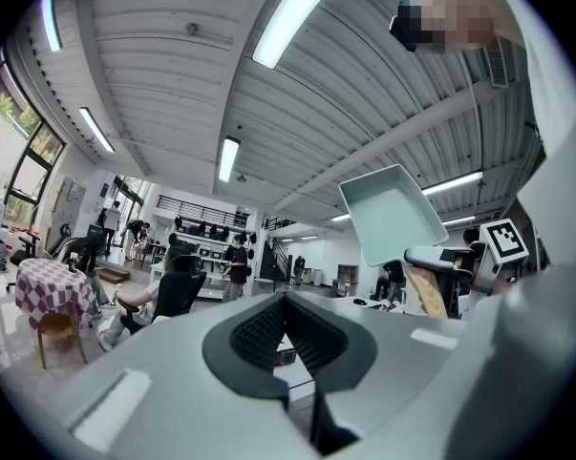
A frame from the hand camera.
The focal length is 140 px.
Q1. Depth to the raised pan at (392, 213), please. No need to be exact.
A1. The depth is 0.3 m.

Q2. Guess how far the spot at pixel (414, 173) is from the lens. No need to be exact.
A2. 2.1 m.

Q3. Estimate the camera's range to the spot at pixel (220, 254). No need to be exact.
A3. It's about 3.3 m away.

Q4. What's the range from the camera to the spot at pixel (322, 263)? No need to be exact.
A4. The camera is 5.7 m from the spot at pixel (322, 263).

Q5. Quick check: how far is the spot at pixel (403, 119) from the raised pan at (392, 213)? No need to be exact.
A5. Best guess: 2.0 m.

